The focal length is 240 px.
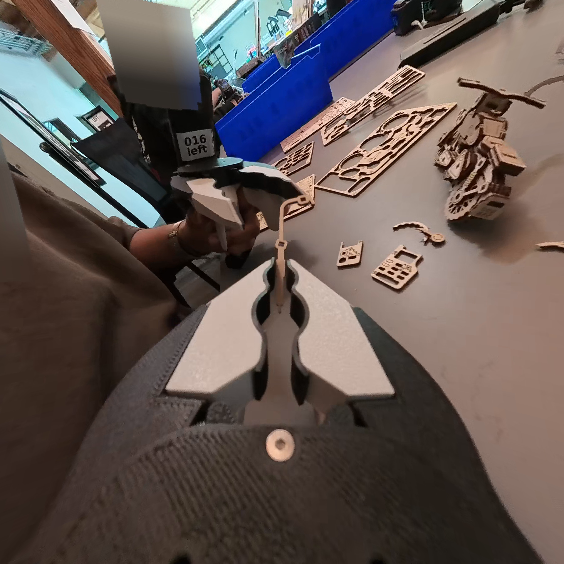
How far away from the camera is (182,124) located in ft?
0.788

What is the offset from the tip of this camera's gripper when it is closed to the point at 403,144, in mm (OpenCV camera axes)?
(146, -150, 131)

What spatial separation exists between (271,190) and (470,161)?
0.500 ft

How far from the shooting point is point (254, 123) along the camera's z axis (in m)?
0.542

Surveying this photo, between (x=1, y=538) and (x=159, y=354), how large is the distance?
16.1cm

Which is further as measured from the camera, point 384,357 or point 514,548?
point 384,357

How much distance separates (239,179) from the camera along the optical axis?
10.11 inches

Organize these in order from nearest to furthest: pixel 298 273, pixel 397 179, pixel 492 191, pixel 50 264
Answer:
pixel 298 273 < pixel 492 191 < pixel 50 264 < pixel 397 179

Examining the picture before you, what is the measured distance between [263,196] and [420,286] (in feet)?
0.537

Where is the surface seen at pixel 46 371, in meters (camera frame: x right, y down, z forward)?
(-0.169, 0.064, 0.170)

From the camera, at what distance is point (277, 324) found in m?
0.221

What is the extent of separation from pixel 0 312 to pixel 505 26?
66.0 cm

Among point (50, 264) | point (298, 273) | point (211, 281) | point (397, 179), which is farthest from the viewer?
point (211, 281)

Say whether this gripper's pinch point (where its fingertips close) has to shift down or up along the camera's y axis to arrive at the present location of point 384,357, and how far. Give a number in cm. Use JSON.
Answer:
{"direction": "down", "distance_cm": 3.8}

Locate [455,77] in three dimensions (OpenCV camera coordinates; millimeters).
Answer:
(235, -276, 320)

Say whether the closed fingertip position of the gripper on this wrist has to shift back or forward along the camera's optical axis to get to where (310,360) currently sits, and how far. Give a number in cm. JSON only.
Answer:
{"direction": "back", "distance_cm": 8.0}

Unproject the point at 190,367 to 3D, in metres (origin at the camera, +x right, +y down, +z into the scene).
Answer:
(-0.027, 0.025, 0.070)

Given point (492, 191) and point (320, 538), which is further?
point (492, 191)

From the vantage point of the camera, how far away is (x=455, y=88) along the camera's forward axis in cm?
30.5

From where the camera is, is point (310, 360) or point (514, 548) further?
point (310, 360)

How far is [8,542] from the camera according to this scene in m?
0.124

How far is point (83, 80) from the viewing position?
15.637 ft

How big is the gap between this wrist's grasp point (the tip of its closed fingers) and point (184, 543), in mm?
129

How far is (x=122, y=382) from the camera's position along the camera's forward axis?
0.220 ft

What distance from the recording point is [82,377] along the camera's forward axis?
0.609 ft

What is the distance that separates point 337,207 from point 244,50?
581.1 cm

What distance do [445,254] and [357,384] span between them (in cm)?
15.4
